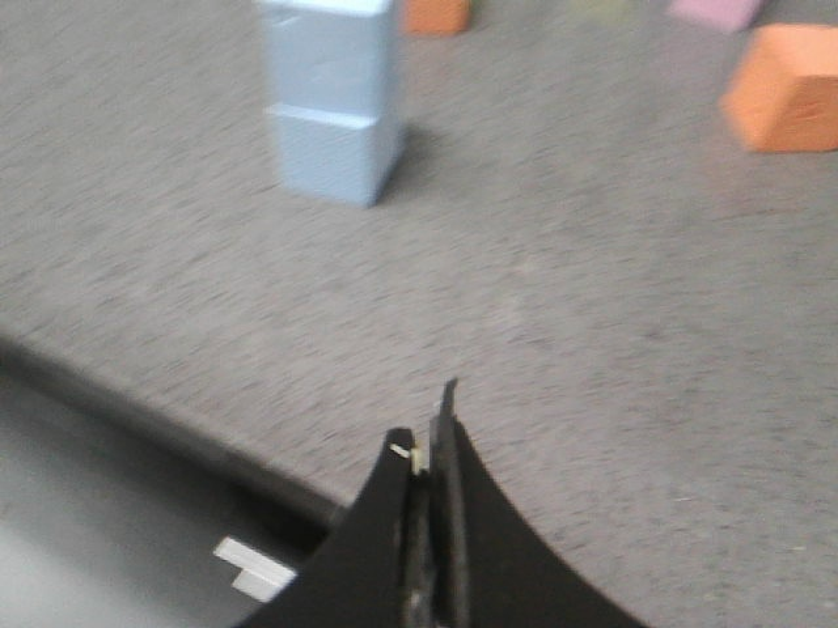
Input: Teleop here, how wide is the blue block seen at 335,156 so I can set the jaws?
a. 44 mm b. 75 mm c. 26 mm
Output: b
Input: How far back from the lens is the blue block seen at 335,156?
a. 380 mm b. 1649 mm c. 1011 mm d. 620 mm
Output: a
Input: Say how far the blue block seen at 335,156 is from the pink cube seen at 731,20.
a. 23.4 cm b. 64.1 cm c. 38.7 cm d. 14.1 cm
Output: c
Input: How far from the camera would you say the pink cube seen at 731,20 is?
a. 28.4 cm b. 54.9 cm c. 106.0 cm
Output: b
